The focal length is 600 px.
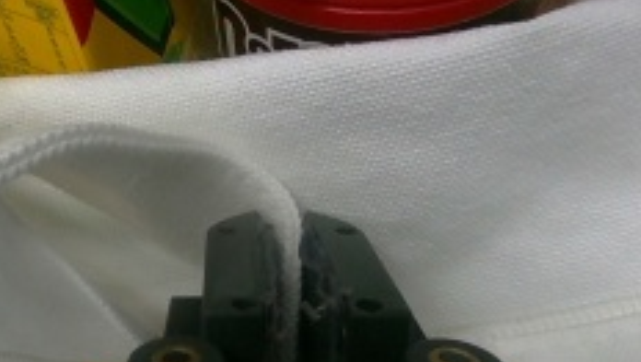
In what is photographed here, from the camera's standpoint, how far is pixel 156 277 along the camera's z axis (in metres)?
0.10

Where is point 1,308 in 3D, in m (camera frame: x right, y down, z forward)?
(-0.051, 0.020, 0.089)

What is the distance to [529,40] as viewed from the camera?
0.304ft

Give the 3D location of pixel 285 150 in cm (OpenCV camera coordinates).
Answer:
(-0.6, -0.5, 9.4)

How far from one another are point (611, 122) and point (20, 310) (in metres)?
0.10

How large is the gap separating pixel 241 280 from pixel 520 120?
0.05 m

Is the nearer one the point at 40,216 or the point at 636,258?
the point at 40,216

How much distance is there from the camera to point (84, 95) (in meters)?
0.09

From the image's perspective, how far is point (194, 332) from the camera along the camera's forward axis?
80 mm

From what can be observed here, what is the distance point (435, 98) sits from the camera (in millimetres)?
92

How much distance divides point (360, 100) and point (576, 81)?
3.3 cm

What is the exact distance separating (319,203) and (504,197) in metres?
0.03

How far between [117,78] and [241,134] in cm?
2.1

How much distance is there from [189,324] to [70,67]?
0.05 metres

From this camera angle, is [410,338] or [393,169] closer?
[410,338]

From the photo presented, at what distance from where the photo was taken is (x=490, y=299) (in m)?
0.11

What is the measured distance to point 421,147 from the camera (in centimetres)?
9.6

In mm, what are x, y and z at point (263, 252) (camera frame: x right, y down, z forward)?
(-9, 11, 90)

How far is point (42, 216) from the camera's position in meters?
0.09

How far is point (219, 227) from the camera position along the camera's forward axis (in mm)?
94

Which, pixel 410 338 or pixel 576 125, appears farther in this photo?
pixel 576 125
